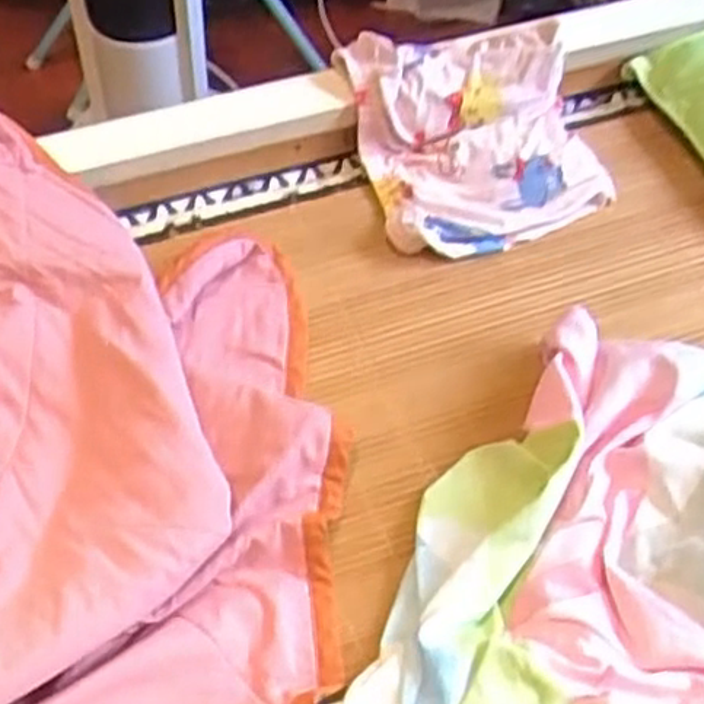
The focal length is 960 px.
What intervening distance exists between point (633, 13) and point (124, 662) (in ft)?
2.621

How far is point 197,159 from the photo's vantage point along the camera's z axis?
2.783ft

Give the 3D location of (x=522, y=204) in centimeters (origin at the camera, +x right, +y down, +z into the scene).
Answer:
(15.1, -13.1, 87.6)

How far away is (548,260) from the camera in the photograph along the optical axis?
2.834 feet

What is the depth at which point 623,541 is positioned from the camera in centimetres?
66.8

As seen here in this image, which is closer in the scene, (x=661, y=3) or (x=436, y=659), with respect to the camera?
(x=436, y=659)

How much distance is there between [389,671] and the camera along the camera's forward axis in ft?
2.010

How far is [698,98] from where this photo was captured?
3.111 ft

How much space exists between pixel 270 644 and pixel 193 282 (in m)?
0.298

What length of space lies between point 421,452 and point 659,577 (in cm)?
19.7

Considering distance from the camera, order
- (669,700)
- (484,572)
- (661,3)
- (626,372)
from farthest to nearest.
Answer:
1. (661,3)
2. (626,372)
3. (484,572)
4. (669,700)

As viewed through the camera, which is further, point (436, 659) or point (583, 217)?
point (583, 217)

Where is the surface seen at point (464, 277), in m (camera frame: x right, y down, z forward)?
(0.096, -0.064, 0.840)

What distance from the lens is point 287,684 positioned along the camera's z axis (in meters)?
0.611

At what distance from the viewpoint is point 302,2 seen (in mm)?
1692

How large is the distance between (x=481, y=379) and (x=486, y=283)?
98mm

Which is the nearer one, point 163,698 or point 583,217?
point 163,698

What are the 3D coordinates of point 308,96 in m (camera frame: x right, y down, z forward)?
(-0.040, -0.228, 0.870)

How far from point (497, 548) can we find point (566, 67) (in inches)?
20.09

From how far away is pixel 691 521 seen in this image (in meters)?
0.655

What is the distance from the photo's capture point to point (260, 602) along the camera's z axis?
0.649 m

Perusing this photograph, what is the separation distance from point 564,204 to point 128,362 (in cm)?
42.3

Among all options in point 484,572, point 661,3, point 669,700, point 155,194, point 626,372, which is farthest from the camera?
point 661,3
